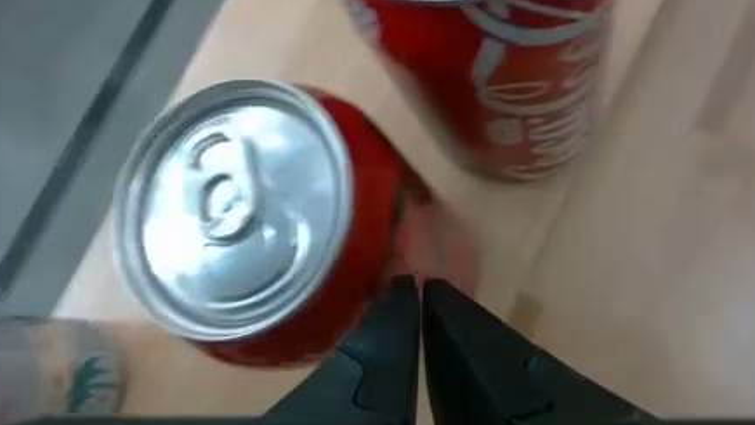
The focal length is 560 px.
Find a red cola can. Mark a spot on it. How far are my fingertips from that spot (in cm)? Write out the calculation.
Where the fingertips would meet: at (419, 301), depth: about 11.0 cm
Red cola can: at (280, 212), depth: about 10.7 cm
Forward = object depth - fingertip depth = 10.7 - 11.0 = -0.3 cm
Right of the fingertips: about -2.7 cm
Down from the fingertips: about -1.7 cm
Distance = sqrt(forward^2 + right^2 + down^2) = sqrt((-0.3)^2 + (-2.7)^2 + (-1.7)^2) = 3.2 cm
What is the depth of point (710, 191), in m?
0.232
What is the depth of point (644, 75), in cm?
25.1
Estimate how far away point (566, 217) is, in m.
0.249
